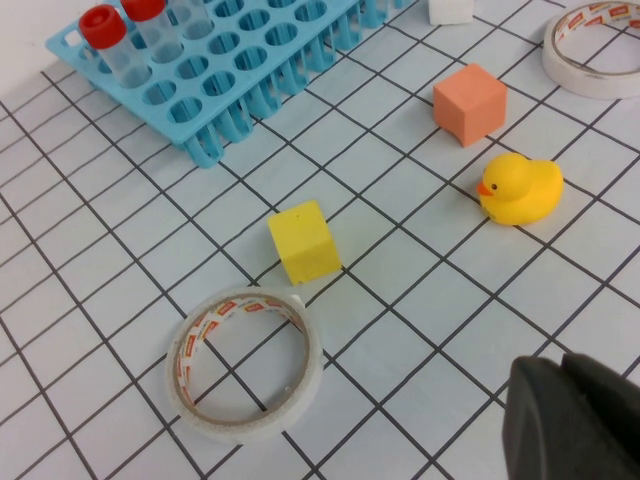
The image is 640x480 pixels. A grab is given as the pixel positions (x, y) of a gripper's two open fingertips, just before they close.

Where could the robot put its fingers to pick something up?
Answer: [[508, 152], [537, 241]]

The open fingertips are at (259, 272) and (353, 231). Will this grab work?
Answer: Yes

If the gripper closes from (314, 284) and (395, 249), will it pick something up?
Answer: No

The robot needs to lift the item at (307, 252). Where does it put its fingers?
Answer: [[266, 268], [347, 237]]

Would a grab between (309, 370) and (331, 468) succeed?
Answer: No

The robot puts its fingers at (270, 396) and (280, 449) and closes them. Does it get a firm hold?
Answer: Yes

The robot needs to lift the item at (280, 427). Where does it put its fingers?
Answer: [[283, 340], [328, 309]]

